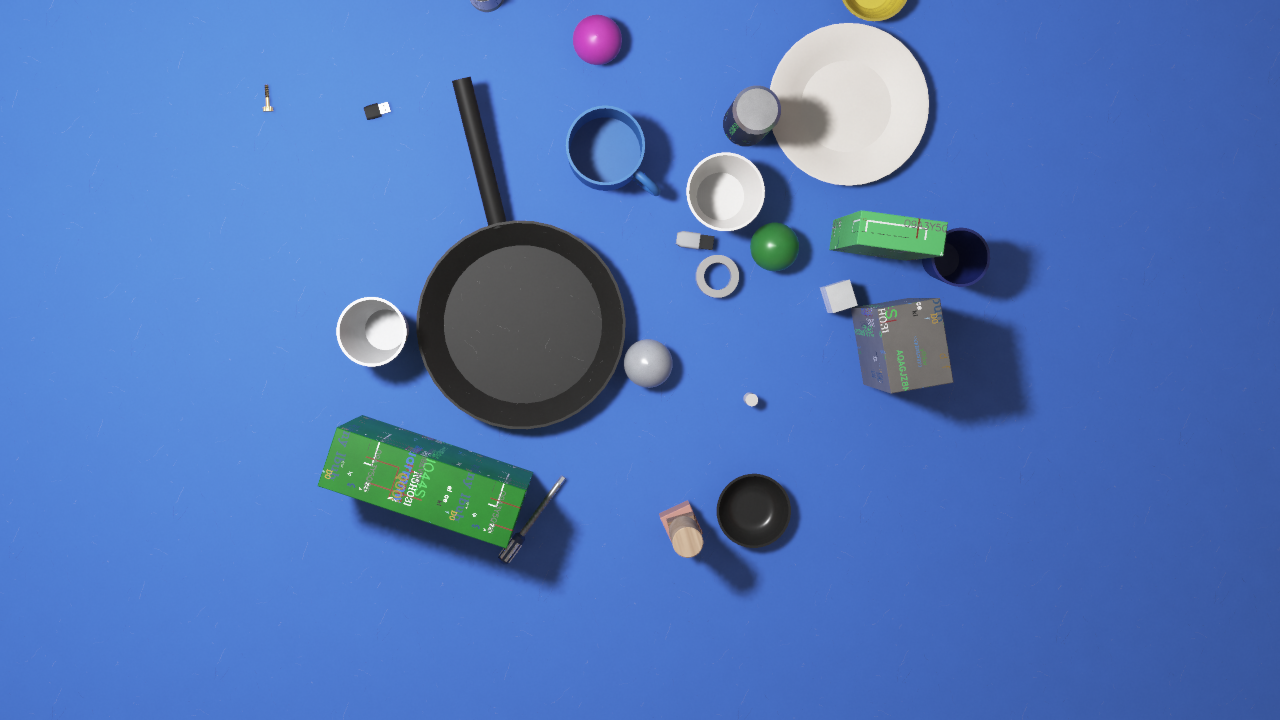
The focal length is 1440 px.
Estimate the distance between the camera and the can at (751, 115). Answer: 5.1 feet
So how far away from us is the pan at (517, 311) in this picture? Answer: 5.6 feet
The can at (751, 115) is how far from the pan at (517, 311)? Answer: 1.2 feet
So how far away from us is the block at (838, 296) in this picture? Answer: 5.5 feet
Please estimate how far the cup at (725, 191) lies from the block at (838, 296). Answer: 0.6 feet
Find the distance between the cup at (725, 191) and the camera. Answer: 5.6 feet
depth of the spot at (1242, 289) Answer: 5.6 feet
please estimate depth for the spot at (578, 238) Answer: 5.4 feet
